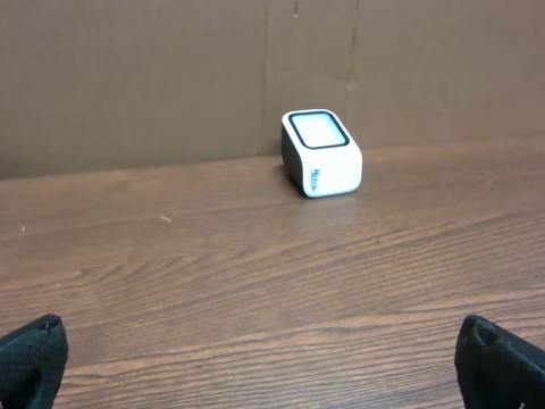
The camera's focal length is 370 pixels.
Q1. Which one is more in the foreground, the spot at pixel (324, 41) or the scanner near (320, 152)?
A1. The closer one is the scanner near (320, 152).

